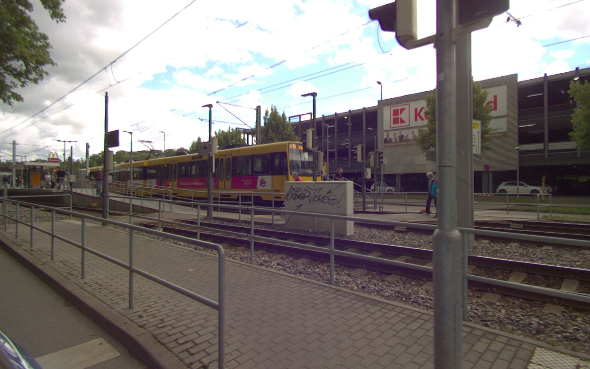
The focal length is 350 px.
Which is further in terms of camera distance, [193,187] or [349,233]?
[193,187]

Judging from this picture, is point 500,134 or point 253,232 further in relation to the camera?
point 500,134

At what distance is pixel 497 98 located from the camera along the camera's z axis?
114 ft

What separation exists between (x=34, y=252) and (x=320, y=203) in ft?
21.2

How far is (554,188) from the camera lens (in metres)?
35.0

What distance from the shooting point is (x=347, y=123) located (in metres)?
53.1

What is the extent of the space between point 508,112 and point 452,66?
38.3 m

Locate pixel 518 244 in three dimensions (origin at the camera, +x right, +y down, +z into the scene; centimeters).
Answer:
(518, 134, 815)

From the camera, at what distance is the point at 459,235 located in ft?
30.4

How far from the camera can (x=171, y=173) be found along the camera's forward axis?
2729 centimetres

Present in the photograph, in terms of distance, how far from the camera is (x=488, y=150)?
28.9 m

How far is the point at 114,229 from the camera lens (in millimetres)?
10508

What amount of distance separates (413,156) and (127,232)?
119 feet

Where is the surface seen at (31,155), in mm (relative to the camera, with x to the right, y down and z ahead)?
(-38845, -4161, 52609)

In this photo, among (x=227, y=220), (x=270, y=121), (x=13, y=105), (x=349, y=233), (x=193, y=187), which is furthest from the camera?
(x=270, y=121)

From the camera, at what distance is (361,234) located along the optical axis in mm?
9650

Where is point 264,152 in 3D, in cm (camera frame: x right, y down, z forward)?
(-164, -167, 1920)

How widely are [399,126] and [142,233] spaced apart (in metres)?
36.8

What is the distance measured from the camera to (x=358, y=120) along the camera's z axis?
51.4 m

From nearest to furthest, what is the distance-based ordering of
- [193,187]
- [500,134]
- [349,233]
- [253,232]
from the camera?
[349,233], [253,232], [193,187], [500,134]

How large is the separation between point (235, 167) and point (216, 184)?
7.64ft

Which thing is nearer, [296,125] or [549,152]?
[549,152]

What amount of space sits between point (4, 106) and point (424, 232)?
51.8ft
